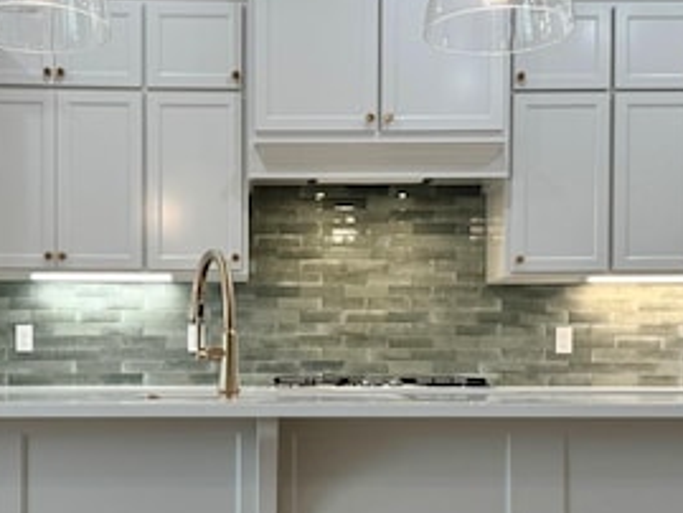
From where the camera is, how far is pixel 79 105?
4.67 meters

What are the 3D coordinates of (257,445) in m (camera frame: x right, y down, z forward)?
(-0.19, 0.42, 2.54)

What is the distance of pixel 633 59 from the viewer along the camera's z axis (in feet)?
15.9

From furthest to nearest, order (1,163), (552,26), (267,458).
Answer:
(1,163) > (552,26) > (267,458)

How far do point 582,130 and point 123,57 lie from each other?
1888mm

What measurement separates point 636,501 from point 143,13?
297cm

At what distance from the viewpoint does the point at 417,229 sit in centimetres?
516

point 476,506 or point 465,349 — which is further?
point 465,349

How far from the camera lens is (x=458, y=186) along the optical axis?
520 cm

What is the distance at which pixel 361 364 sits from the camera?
508 cm

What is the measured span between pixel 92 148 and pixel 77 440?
7.51 ft

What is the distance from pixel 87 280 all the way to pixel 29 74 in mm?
892

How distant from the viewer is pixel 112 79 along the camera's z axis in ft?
15.4

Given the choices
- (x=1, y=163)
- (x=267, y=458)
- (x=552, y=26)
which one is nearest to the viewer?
(x=267, y=458)

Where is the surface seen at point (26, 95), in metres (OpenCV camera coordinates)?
(-1.27, -0.65, 4.65)

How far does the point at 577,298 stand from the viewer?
5.15 m

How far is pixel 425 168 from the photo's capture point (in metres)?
4.78

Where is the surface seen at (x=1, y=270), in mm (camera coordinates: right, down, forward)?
(-1379, 56, 4592)

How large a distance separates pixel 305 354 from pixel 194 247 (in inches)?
29.9

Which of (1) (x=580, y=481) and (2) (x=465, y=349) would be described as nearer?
(1) (x=580, y=481)

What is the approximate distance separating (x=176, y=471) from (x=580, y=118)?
280 centimetres

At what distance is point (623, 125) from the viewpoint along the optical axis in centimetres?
483
